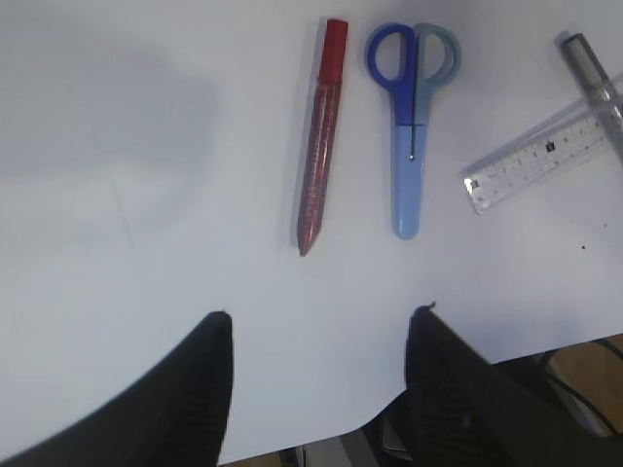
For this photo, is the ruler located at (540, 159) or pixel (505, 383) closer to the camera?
pixel (505, 383)

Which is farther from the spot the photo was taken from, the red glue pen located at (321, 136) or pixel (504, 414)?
red glue pen located at (321, 136)

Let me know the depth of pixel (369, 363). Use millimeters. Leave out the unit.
305

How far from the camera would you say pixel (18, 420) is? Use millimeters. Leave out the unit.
277

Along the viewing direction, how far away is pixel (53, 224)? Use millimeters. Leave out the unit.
261

